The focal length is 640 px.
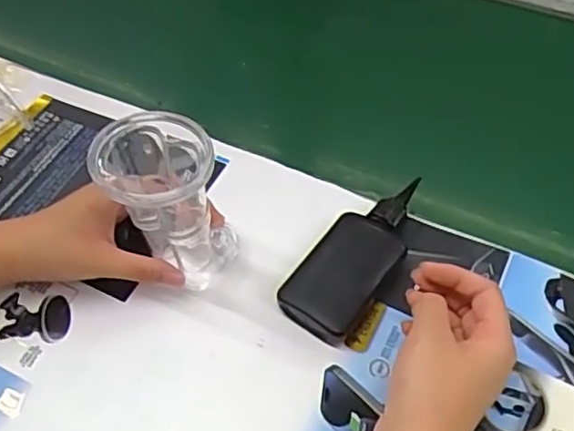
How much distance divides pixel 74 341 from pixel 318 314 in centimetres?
16.9

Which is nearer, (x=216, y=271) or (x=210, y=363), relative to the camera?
(x=210, y=363)

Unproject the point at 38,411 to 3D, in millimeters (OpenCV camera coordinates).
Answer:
(-160, 126, 418)

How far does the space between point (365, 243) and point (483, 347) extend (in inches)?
5.00

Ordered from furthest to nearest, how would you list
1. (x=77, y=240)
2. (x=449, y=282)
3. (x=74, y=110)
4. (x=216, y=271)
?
(x=74, y=110), (x=216, y=271), (x=77, y=240), (x=449, y=282)

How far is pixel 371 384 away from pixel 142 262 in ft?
0.57

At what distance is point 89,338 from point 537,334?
1.000ft

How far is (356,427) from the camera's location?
1.316 ft

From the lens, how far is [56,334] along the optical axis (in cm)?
44.7

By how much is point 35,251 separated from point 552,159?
490 mm

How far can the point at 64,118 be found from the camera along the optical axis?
0.57 metres

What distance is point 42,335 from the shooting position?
447 millimetres

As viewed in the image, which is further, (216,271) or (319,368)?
(216,271)

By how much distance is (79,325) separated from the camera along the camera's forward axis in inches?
17.71

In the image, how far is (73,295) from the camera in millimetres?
467

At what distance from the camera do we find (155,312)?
0.46 m

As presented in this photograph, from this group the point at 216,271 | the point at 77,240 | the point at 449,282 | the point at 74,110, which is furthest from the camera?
the point at 74,110

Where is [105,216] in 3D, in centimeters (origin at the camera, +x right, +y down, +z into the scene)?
(-12.1, 0.1, 43.0)

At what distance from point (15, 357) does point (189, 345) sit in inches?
4.66

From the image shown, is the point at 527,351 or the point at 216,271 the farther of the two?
the point at 216,271

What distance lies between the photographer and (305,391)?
41.6 centimetres

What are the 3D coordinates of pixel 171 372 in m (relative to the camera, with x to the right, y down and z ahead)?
(-0.076, 0.104, 0.429)

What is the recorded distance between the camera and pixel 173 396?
420mm
